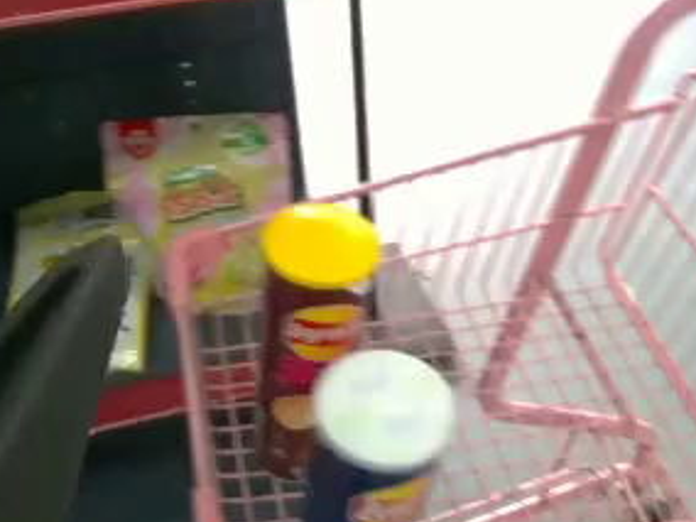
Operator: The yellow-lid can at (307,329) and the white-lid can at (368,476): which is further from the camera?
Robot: yellow-lid can
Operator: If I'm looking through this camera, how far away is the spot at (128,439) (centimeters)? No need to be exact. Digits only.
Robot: 111
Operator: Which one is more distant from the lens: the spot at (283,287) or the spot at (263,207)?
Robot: spot at (263,207)
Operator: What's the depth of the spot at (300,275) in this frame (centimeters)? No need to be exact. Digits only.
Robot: 44
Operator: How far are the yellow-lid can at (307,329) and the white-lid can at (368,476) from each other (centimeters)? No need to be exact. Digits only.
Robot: 12
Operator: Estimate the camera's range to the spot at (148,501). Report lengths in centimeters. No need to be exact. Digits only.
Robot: 105
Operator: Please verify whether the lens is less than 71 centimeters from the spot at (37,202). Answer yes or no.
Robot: No
